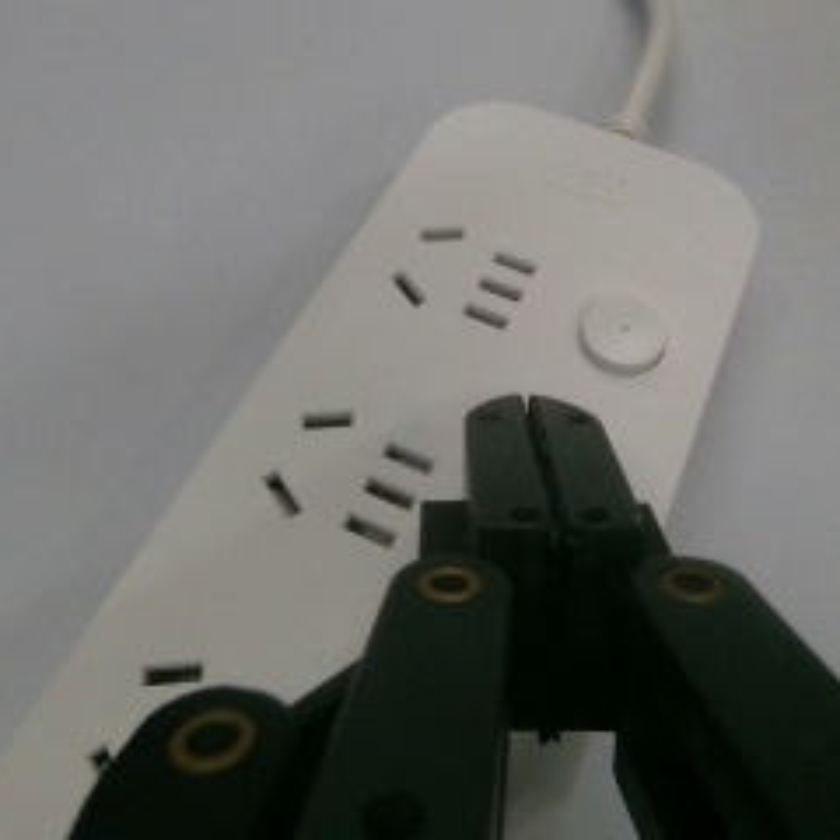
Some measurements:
| gripper opening for the round button @ [624, 341] | 0.014 m |
